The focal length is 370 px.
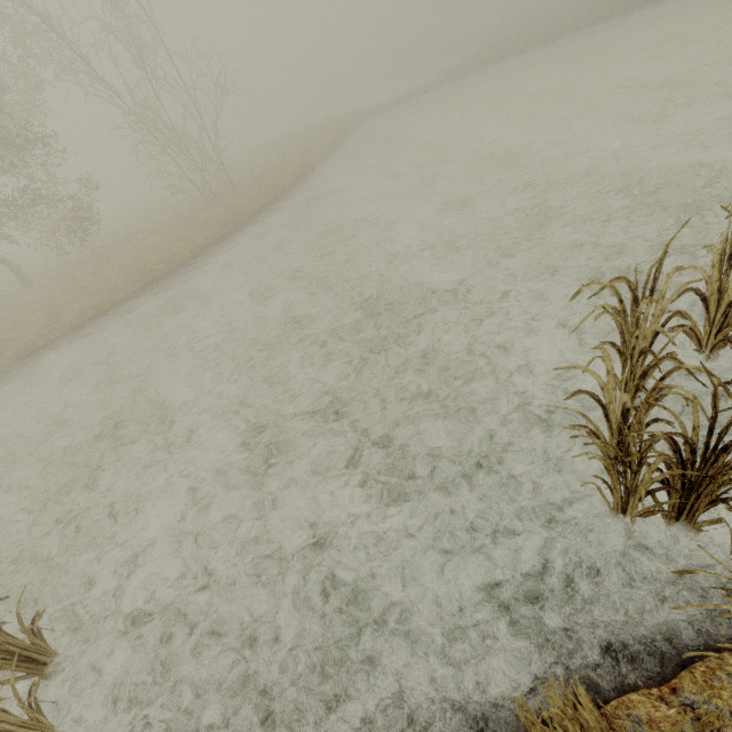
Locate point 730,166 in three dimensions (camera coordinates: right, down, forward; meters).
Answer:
(6.27, -3.44, 6.30)

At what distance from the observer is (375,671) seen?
2727 millimetres

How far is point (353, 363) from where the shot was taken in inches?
223

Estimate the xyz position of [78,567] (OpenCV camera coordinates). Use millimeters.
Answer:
(-3512, 2465, 4469)

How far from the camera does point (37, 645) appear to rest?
11.2 ft

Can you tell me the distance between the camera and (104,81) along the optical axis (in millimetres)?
14102

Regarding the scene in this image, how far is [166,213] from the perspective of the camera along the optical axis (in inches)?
863

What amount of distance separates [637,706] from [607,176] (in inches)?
346

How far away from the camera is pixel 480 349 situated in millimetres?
4953

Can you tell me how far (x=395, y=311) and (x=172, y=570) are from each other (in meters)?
4.76

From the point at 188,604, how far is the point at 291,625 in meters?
1.21

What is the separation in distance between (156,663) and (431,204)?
33.6ft

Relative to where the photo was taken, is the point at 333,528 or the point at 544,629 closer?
the point at 544,629

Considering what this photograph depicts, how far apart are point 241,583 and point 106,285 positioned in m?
13.4

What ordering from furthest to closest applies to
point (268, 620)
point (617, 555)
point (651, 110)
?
point (651, 110)
point (268, 620)
point (617, 555)

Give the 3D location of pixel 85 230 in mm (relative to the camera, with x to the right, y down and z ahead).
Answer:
(-12826, -6191, 16719)

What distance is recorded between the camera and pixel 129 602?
12.7ft

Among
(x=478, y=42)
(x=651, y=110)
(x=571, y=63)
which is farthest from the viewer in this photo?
(x=478, y=42)

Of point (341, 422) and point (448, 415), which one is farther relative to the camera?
point (341, 422)

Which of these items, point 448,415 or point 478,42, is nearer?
point 448,415
